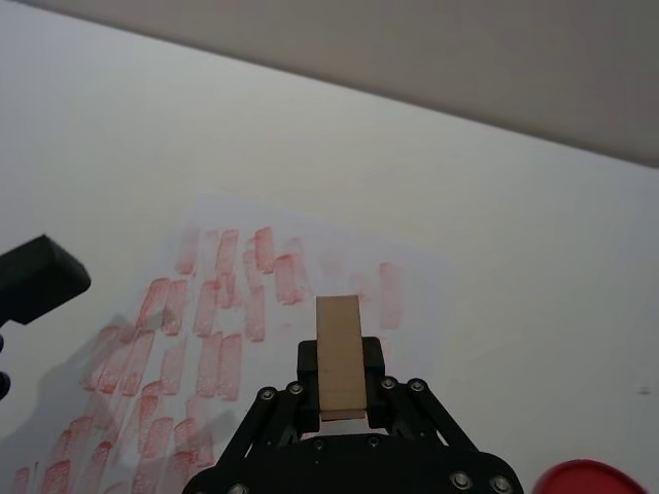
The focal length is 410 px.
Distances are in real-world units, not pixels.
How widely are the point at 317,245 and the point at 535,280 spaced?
5.94 inches

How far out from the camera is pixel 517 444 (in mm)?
218

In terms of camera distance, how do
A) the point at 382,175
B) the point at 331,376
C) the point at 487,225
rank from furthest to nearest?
the point at 382,175 > the point at 487,225 > the point at 331,376

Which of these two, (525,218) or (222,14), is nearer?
(525,218)

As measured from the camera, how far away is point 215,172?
0.343 metres

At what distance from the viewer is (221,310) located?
10.64 inches

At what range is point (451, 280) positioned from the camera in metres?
0.275

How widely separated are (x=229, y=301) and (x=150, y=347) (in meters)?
0.056

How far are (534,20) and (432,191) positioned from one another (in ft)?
0.467

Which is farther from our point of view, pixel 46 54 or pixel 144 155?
pixel 46 54

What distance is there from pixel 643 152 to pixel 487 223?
0.149 m

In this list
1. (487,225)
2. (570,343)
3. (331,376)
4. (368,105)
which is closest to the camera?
(331,376)

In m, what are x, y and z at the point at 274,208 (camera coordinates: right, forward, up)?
(-0.042, 0.317, 0.030)

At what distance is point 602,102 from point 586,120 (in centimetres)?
1.8

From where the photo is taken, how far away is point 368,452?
110 millimetres

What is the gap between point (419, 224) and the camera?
30.2 centimetres

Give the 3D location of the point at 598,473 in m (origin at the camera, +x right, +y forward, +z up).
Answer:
(0.138, 0.205, -0.116)

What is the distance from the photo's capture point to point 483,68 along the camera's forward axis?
1.097 ft

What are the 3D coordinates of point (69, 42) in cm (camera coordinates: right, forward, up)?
(-31.6, 49.0, 25.0)

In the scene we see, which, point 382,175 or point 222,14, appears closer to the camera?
point 382,175

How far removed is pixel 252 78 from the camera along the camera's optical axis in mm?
428

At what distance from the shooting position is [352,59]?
386 millimetres

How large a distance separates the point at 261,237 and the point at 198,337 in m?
0.085
